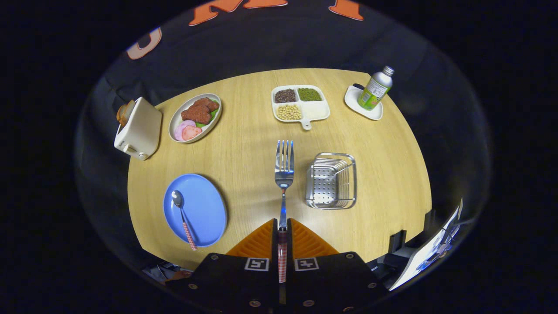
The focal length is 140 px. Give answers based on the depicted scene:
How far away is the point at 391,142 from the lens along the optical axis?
1.123 ft

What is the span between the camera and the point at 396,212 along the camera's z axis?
0.280 m

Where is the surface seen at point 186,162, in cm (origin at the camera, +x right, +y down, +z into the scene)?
(-28.5, -0.3, 35.5)

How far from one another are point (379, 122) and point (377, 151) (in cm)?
12.4

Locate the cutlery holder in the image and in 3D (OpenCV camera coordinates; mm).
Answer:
(331, 181), at (109, 48, 304)

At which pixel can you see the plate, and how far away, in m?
(205,209), 0.300 m

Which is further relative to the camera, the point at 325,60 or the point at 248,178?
the point at 325,60

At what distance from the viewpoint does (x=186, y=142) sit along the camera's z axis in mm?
357

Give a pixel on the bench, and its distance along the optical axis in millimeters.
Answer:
[370, 174], 318 millimeters

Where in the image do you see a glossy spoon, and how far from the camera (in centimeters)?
(182, 211), 29.8 centimeters

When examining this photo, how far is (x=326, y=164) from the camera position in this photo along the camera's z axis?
291mm

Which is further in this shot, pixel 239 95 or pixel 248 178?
pixel 239 95

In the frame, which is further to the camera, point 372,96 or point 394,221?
point 372,96

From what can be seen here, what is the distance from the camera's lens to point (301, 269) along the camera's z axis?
0.057m

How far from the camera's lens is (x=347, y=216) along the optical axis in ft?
0.952

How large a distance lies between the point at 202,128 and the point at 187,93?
305 mm

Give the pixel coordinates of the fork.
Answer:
[284,168]

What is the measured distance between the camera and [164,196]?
28.4 cm

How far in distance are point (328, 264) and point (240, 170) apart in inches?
12.30

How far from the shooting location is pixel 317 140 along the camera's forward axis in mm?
353

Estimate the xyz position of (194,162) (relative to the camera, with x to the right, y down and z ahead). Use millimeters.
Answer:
(-251, -3, 354)

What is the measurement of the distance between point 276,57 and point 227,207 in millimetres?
665
